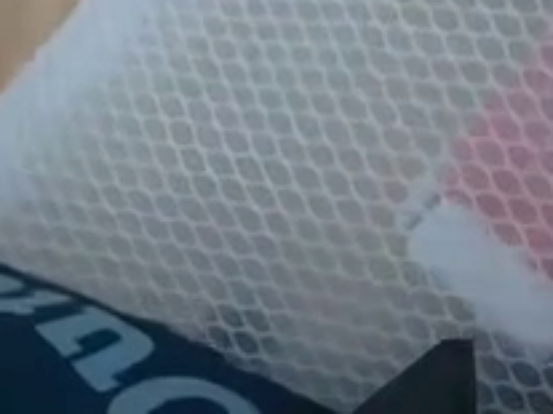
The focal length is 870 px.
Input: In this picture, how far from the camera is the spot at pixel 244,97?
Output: 15.5 centimeters
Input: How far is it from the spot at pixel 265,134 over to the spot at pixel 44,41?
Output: 4.8 centimeters
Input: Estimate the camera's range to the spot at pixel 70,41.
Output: 16.5 centimeters
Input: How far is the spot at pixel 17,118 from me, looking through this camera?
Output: 16.4 centimeters
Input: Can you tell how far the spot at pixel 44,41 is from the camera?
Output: 17.3 centimeters
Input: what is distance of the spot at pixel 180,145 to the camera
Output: 15.6 centimeters
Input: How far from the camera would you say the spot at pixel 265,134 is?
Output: 15.2 centimeters
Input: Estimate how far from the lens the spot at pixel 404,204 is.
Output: 14.2 centimeters
